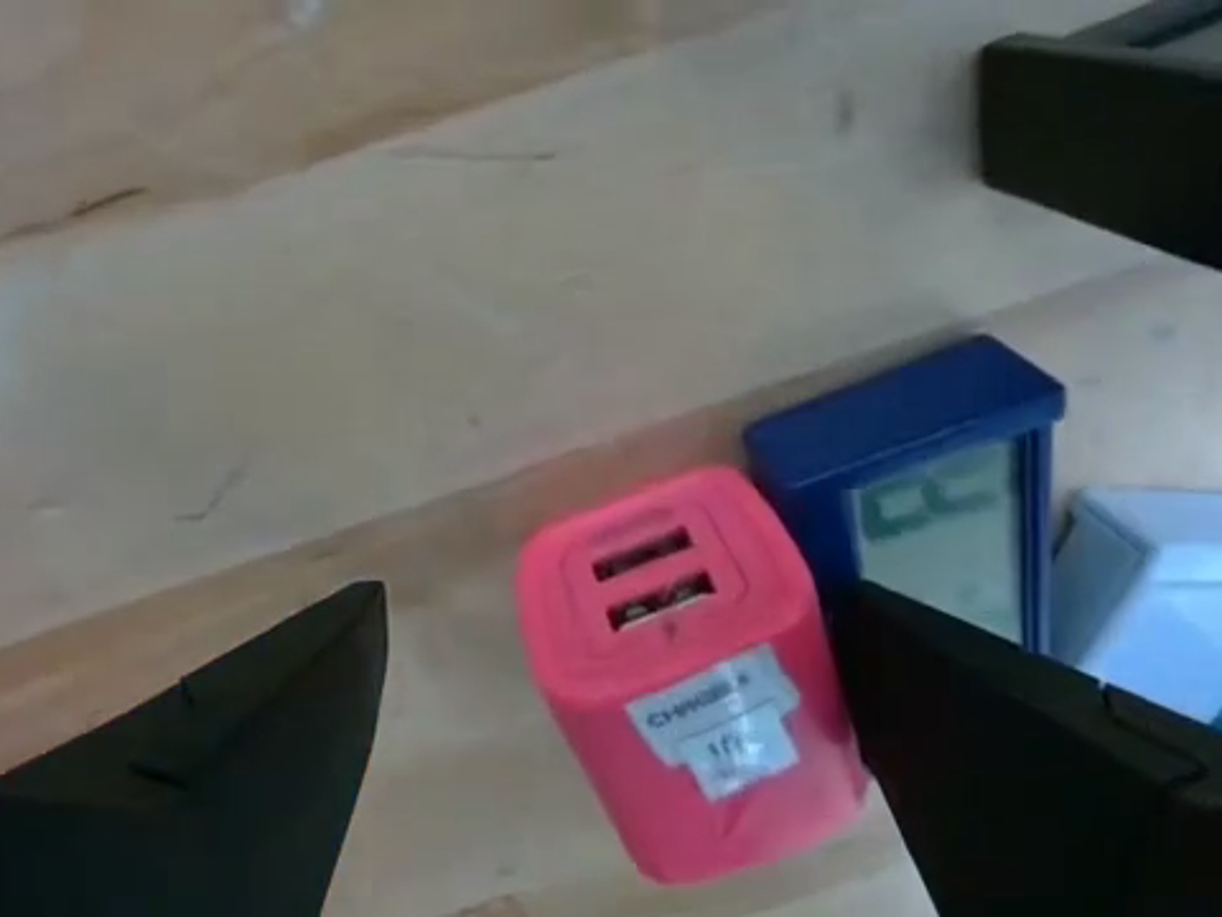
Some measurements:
1. If this photo were printed on thin paper and viewed through the back against a light, would the white block at pixel 1182,587 appear to the right or left of the pink block at pixel 688,676?
left
2. If columns are counted from the image's right edge, is the white block at pixel 1182,587's column number minus the pink block at pixel 688,676's negative or positive?
negative
3. To move the black block at pixel 1172,128 toward the frame edge it is already nearest, should the wrist yaw left or right?
left
